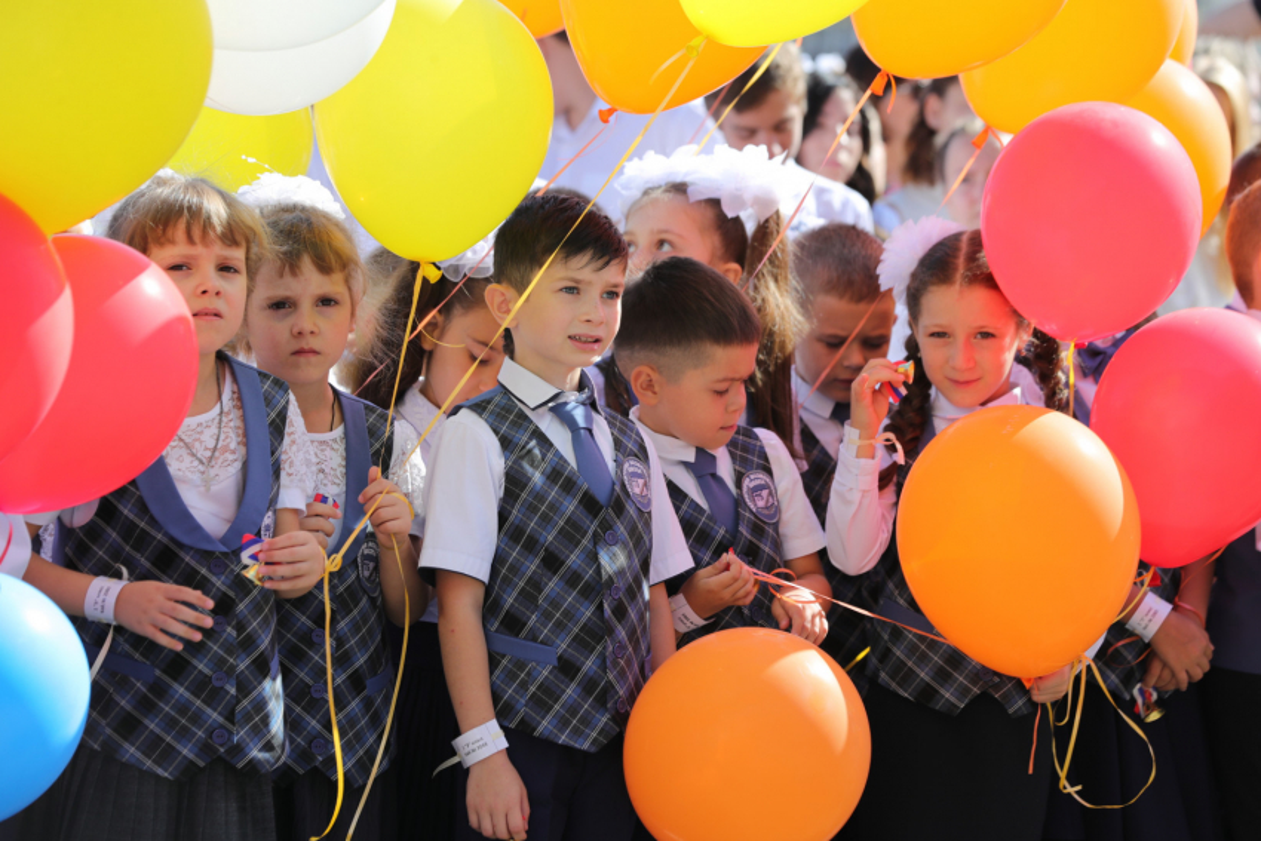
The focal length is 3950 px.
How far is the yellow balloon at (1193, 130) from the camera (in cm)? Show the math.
Edge pixels: (1167, 59), (1204, 233)
Physical span: about 20.6 cm
Span in the image = sqrt((1204 - 1167)^2 + (233 - 59)^2) = 178 px
Depth = focal length * physical span / span in the image = 3950 * 20.6 / 178 = 457.1 cm
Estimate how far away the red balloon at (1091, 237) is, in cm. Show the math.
Edge pixels: (1085, 102), (1085, 343)
Physical span: about 26.0 cm
Span in the image = 343 - 102 = 241 px
Depth = focal length * physical span / span in the image = 3950 * 26.0 / 241 = 426.1 cm
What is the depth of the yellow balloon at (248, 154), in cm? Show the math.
Edge pixels: (168, 161), (309, 162)
Physical span: about 16.4 cm
Span in the image = sqrt((309 - 168)^2 + (162 - 161)^2) = 141 px
Depth = focal length * physical span / span in the image = 3950 * 16.4 / 141 = 459.4 cm
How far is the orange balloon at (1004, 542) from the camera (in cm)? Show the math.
Edge pixels: (1018, 406), (1018, 677)
Physical span: about 28.9 cm
Span in the image = 677 - 406 = 271 px
Depth = focal length * physical span / span in the image = 3950 * 28.9 / 271 = 421.2 cm
